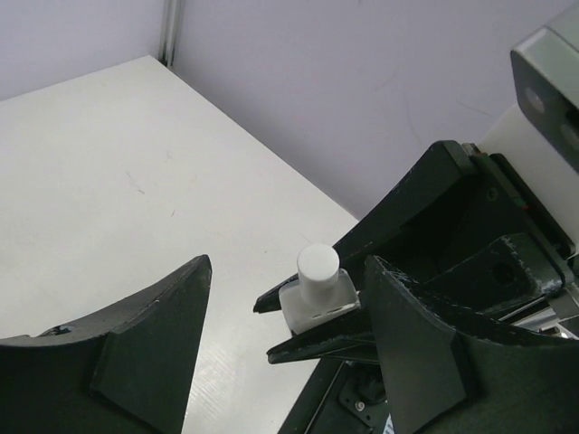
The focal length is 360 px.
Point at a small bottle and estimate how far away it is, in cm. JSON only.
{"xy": [322, 294], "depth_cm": 15.1}
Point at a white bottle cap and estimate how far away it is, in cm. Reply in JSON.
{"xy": [318, 259], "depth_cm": 14.3}
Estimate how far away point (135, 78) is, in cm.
77.3
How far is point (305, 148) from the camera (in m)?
0.815
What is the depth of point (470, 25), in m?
0.535
